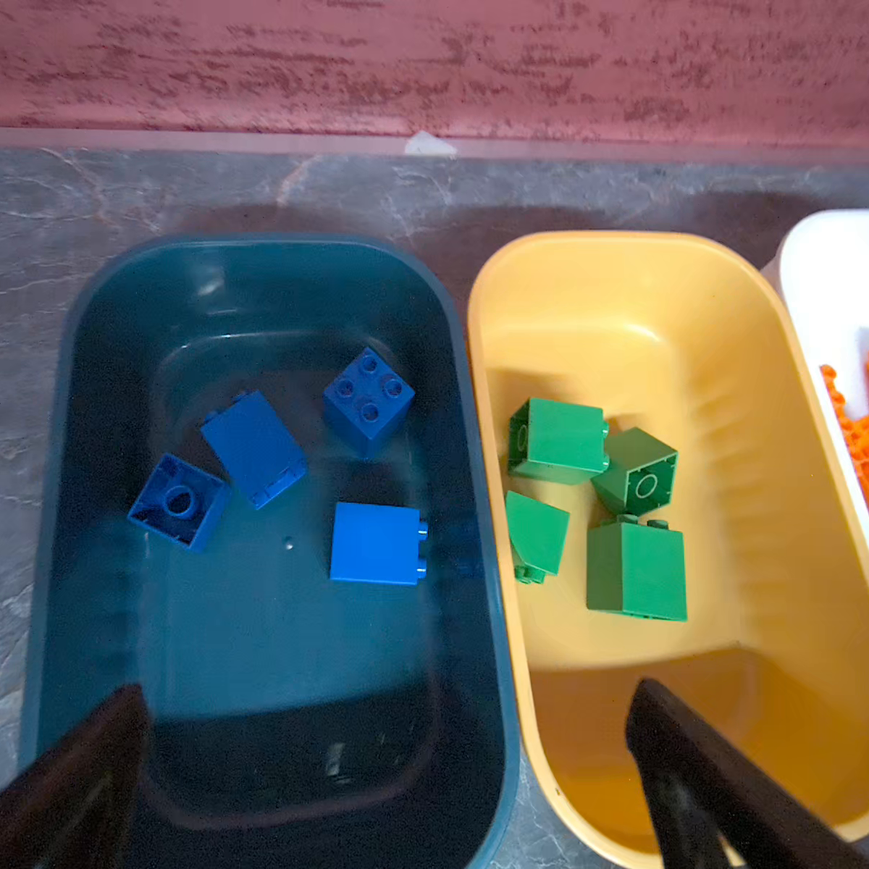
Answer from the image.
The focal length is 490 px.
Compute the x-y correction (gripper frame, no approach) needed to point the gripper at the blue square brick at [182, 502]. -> 3.6 inches left, 1.7 inches down.
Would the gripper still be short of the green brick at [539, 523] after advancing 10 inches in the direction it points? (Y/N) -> N.
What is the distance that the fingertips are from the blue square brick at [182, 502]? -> 6.5 inches.
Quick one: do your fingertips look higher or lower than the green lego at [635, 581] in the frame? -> Lower.
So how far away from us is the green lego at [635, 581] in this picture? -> 8.9 inches.
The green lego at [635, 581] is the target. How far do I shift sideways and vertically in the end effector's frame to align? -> 4.6 inches right, 2.8 inches down.
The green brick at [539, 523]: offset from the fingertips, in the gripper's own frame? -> 2.9 inches right, 2.0 inches down, 4.9 inches forward.
